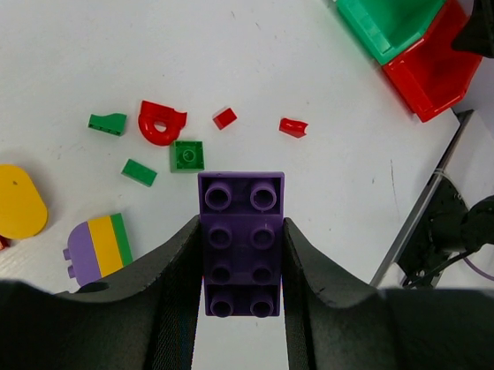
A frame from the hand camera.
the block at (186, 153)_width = 3.3 centimetres
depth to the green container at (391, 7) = 60.6 centimetres
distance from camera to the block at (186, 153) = 36.6 centimetres
